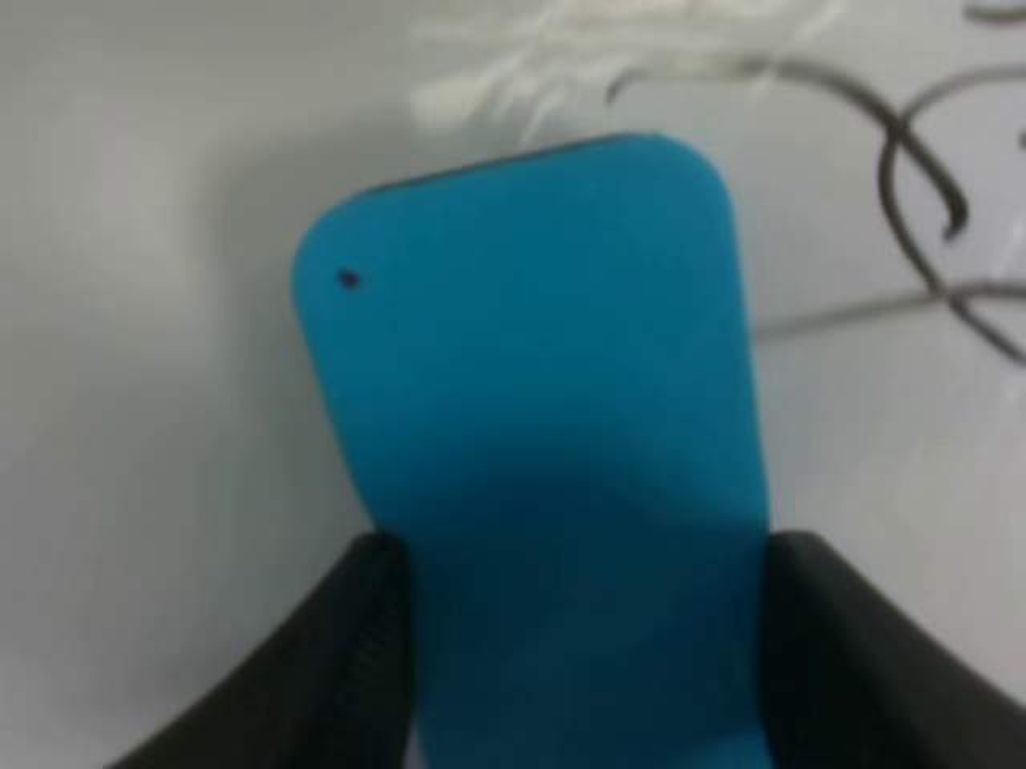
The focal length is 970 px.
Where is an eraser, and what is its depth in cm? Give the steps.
Pixel: (537, 417)
Edge pixels: (358, 491), (758, 445)
Size in the image = √((758 − 358)² + (491 − 445)²) = 403 px
Actual size ≈ 4.8 cm
Distance from the camera = focal length × actual size / size in the image = 970 × 4.8 / 403 = 11.6 cm
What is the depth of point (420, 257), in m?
0.113
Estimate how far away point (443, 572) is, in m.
0.114
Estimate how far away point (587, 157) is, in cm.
10.9
